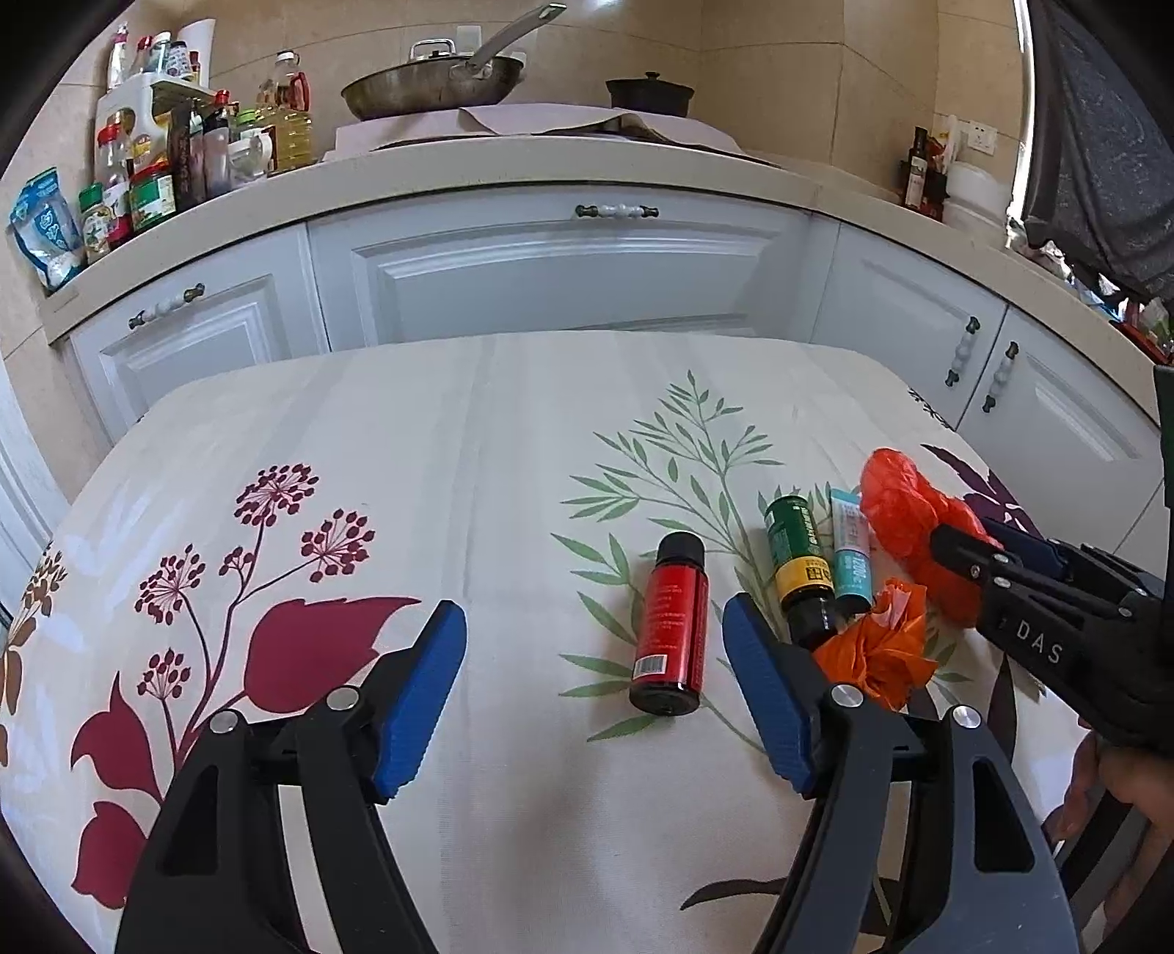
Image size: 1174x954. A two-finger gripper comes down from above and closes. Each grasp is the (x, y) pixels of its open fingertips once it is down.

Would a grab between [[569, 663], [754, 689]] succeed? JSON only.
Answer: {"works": true}

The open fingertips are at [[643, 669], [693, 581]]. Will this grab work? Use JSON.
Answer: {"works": false, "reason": "too_narrow"}

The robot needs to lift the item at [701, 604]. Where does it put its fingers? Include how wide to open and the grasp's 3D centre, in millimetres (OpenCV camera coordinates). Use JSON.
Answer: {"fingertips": [[611, 613], [728, 630]], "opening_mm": 45, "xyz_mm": [29, 48, 161]}

